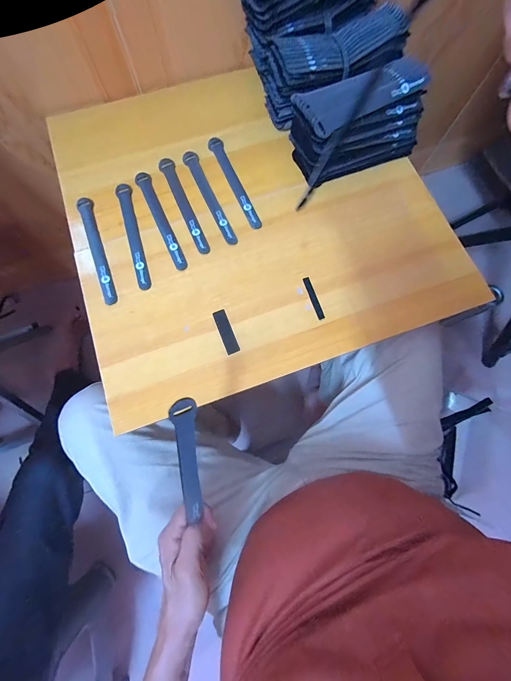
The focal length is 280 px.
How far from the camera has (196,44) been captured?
0.516m

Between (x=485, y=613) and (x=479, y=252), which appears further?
(x=479, y=252)

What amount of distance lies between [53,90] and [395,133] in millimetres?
608

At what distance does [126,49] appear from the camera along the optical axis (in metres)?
0.489

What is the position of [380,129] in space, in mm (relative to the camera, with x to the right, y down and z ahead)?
(204, -343, 456)

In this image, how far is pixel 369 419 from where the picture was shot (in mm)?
466

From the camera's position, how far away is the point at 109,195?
1.562 feet

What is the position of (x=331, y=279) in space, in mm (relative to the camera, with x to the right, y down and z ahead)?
(121, -97, 447)

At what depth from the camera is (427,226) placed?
46.9 centimetres

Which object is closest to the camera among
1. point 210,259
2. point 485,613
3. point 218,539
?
point 485,613

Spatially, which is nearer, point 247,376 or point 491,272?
point 247,376

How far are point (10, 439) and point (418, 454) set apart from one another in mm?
1140

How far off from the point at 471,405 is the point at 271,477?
703mm

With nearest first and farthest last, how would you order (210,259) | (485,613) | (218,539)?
1. (485,613)
2. (218,539)
3. (210,259)

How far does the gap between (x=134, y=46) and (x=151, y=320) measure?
1.612 feet

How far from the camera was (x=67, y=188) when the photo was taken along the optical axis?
1.564ft

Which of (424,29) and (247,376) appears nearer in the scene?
(247,376)

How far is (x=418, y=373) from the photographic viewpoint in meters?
0.463

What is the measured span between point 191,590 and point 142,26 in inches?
32.17

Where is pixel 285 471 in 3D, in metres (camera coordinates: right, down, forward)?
(0.050, 0.215, 0.462)

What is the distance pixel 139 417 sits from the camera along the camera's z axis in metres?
0.388

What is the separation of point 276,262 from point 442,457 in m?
0.802

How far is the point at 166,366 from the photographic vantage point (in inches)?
16.34
